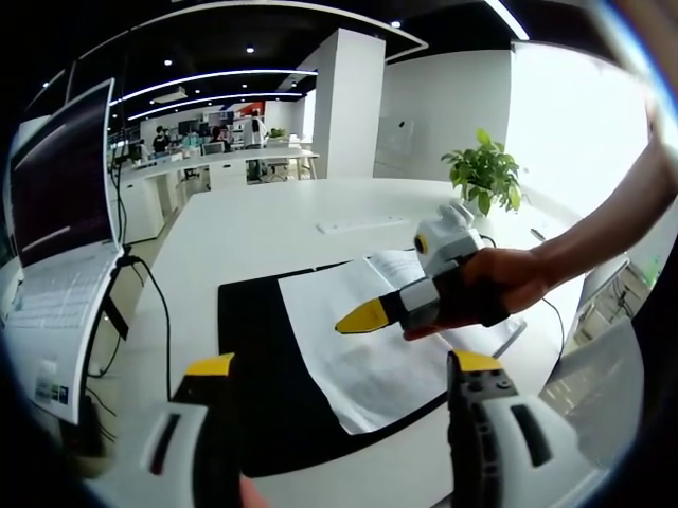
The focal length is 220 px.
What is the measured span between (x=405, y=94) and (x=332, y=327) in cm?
376.5

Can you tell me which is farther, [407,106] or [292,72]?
[292,72]

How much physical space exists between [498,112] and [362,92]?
1.737m

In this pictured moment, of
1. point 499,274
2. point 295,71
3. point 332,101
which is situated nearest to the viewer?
point 499,274

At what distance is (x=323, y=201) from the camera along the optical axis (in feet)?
2.584

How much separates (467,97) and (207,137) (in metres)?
4.927

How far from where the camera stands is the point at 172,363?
21.0 centimetres

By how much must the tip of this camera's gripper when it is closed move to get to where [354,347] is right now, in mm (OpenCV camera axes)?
(12, 65, 159)

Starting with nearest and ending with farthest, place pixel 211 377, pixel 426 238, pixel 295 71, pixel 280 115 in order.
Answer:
pixel 211 377 < pixel 426 238 < pixel 295 71 < pixel 280 115

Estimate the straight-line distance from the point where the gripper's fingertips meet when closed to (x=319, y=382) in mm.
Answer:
148

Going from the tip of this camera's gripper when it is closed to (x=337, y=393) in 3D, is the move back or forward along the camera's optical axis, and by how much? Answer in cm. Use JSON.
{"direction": "forward", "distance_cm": 10.2}

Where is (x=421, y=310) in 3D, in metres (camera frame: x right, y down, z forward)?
(0.076, 0.056, 0.204)

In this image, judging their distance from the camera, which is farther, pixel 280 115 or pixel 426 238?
pixel 280 115

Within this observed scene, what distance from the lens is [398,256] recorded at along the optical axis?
1.516ft

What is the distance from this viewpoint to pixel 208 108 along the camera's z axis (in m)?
4.805

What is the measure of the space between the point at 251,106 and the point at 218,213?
7073 mm

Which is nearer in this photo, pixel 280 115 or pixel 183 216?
pixel 183 216

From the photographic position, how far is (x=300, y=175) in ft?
11.420

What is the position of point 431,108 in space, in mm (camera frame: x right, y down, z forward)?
(1251, -2050, 2487)

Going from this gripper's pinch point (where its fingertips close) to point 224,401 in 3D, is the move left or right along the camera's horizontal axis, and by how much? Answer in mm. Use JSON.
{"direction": "left", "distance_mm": 48}

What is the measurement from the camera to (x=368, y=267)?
425mm

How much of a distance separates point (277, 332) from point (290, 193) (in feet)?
2.269

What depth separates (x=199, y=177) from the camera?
4.210 metres

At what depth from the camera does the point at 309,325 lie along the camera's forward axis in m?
0.306

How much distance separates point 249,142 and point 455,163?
418.4 cm

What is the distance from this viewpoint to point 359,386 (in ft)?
0.740

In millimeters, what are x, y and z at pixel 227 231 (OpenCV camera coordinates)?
(-314, -61, 550)
